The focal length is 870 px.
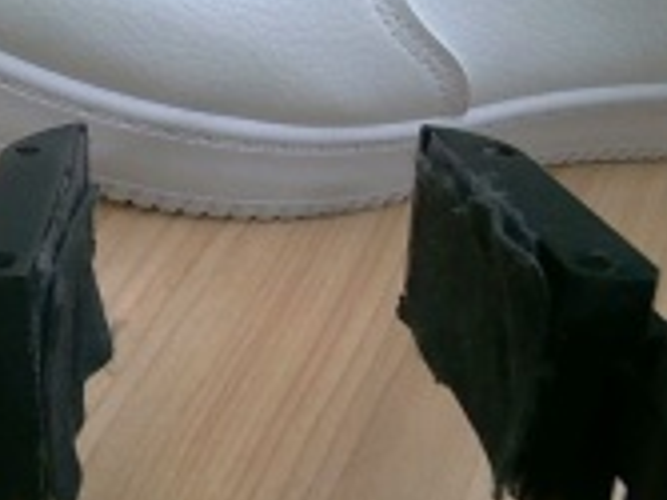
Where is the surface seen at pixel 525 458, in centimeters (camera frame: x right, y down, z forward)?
(1.7, 1.9, 8.6)

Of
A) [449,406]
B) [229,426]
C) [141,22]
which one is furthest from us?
[449,406]

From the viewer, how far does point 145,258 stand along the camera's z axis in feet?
0.559

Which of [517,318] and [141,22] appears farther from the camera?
[141,22]

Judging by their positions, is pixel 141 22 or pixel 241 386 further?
pixel 241 386

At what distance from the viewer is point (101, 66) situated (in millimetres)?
142

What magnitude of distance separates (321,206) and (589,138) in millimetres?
65

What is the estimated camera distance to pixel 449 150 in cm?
10.2

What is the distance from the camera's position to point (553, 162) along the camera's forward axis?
0.217m

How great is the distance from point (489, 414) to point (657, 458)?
1.6cm

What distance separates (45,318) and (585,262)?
4.8 cm

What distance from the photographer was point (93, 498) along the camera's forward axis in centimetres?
14.8

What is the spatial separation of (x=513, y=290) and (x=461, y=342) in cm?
1.3

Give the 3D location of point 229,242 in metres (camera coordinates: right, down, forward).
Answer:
(-0.022, -0.002, 0.180)

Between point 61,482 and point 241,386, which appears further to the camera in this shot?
point 241,386

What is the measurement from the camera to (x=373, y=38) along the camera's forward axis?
153 millimetres

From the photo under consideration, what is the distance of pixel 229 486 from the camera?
0.159 m

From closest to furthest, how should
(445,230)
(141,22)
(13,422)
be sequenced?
(13,422) < (445,230) < (141,22)

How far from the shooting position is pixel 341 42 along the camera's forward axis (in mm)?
151

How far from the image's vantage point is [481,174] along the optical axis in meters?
0.097

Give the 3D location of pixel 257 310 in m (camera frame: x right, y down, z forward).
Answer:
(-0.016, 0.012, 0.176)
